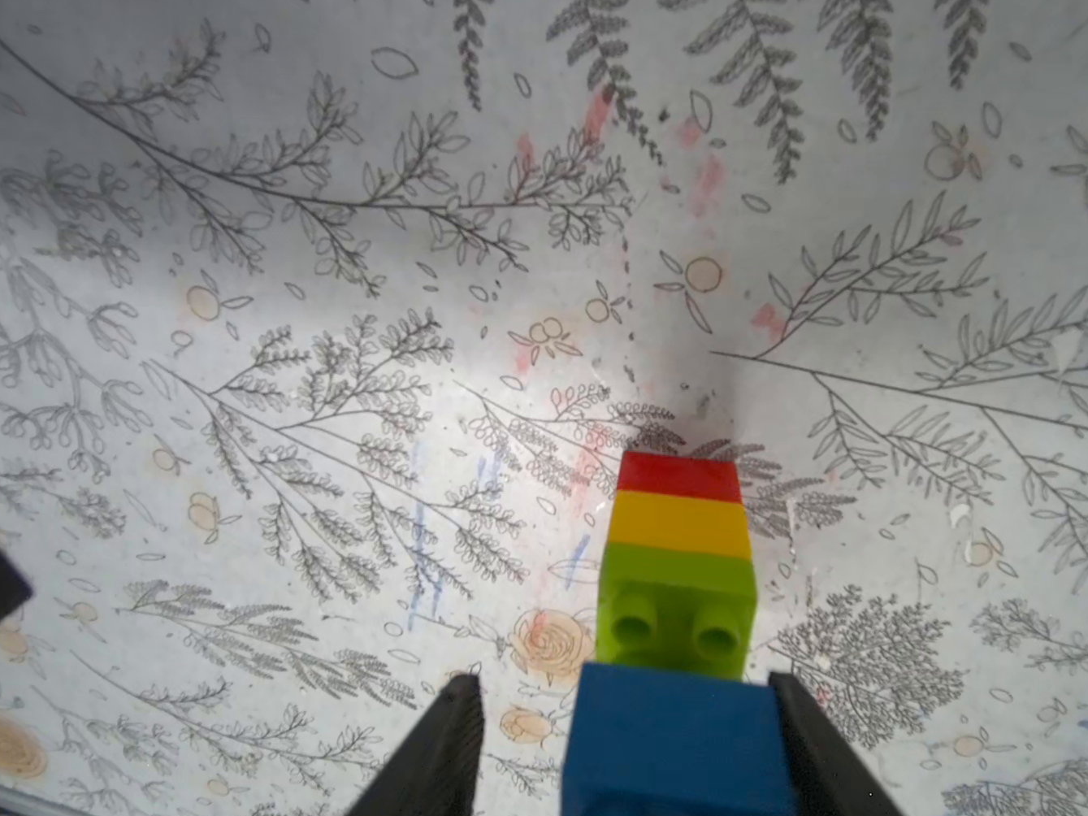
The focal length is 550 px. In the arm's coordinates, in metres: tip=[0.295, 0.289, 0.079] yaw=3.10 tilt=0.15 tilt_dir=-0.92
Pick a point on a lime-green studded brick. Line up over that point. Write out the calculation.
Lime-green studded brick: pixel (675, 601)
Spot straight below the gripper: (625, 703)
Error right in the image ≈ 0.008 m
Error up in the image ≈ 0.007 m
Image right, in the arm's axes = (cos(yaw), sin(yaw)) = (cos(3.10), sin(3.10)) = (-0.999, 0.042)
Image up, in the arm's axes = (-sin(yaw), cos(yaw)) = (-0.042, -0.999)
Move = error right · image right + error up · image up = 0.008 · (-0.999, 0.042) + 0.007 · (-0.042, -0.999) = (-0.008, -0.007) m
New position = tip + move = (0.295, 0.289) + (-0.008, -0.007) = (0.287, 0.282) m
Distance to move = √((-0.008)² + (-0.007)²) = 0.011 m
Lined up before the move (within 0.02 m)? 0.011 < 0.02, so yes
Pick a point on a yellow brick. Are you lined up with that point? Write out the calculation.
Yellow brick: pixel (675, 523)
Spot straight below the gripper: (625, 703)
Error right in the image ≈ 0.008 m
Error up in the image ≈ 0.011 m
Image right, in the arm's axes = (cos(yaw), sin(yaw)) = (cos(3.10), sin(3.10)) = (-0.999, 0.042)
Image up, in the arm's axes = (-sin(yaw), cos(yaw)) = (-0.042, -0.999)
Move = error right · image right + error up · image up = 0.008 · (-0.999, 0.042) + 0.011 · (-0.042, -0.999) = (-0.008, -0.011) m
New position = tip + move = (0.295, 0.289) + (-0.008, -0.011) = (0.287, 0.278) m
Distance to move = √((-0.008)² + (-0.011)²) = 0.014 m
Lined up (within 0.02 m)? 0.014 < 0.02, so yes
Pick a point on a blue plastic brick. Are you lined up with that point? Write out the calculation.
Blue plastic brick: pixel (675, 804)
Spot straight below the gripper: (625, 703)
Error right in the image ≈ 0.009 m
Error up in the image ≈ 0.006 m (measured in the arm's xy plane; from this camera angle, the point appears below the landing spot)
Image right, in the arm's axes = (cos(yaw), sin(yaw)) = (cos(3.10), sin(3.10)) = (-0.999, 0.042)
Image up, in the arm's axes = (-sin(yaw), cos(yaw)) = (-0.042, -0.999)
Move = error right · image right + error up · image up = 0.009 · (-0.999, 0.042) + 0.006 · (-0.042, -0.999) = (-0.009, -0.006) m
New position = tip + move = (0.295, 0.289) + (-0.009, -0.006) = (0.286, 0.283) m
Distance to move = √((-0.009)² + (-0.006)²) = 0.011 m
Lined up (within 0.02 m)? 0.011 < 0.02, so yes
